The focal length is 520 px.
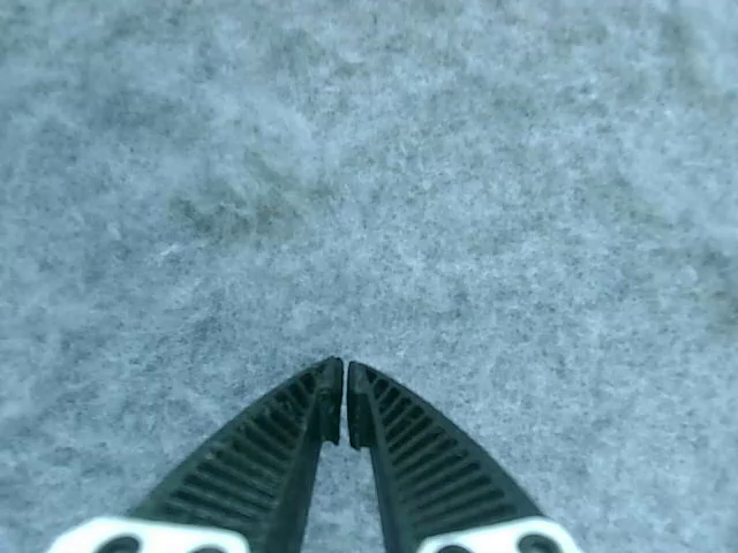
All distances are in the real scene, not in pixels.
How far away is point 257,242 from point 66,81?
0.074 meters

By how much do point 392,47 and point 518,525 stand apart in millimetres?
125

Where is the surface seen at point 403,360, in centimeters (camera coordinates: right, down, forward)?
(0.5, 2.2, 13.5)

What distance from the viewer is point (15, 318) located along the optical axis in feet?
0.462

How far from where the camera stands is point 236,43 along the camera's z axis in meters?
0.149

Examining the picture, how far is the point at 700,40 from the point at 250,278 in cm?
14.1

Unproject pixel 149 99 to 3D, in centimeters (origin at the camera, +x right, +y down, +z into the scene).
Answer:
(-6.6, -5.0, 14.8)

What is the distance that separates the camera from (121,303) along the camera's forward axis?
140 mm

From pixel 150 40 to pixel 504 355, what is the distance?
5.25 inches

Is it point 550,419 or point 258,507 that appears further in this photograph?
point 550,419

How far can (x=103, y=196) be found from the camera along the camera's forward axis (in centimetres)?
14.5

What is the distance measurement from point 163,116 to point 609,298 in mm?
131

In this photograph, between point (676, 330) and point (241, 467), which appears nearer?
point (241, 467)

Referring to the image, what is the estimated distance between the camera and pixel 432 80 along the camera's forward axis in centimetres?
14.6

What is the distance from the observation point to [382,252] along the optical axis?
139 mm

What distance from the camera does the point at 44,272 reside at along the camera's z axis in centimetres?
14.2

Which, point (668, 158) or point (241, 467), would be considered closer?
point (241, 467)

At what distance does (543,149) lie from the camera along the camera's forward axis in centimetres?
14.2

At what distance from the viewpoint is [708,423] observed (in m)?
0.130

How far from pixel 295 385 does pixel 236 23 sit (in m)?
0.106

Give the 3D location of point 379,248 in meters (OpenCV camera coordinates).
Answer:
(-0.001, -0.008, 0.140)
